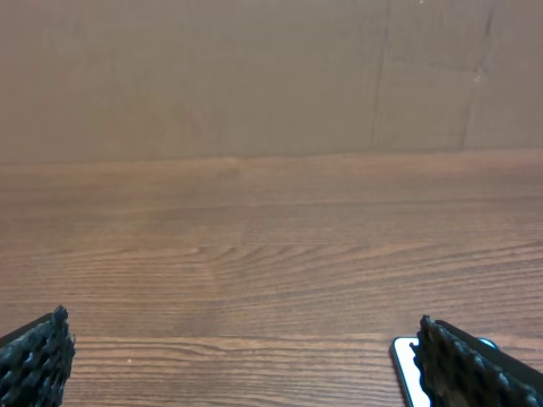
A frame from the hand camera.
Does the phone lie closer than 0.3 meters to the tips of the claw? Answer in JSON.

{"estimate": true}

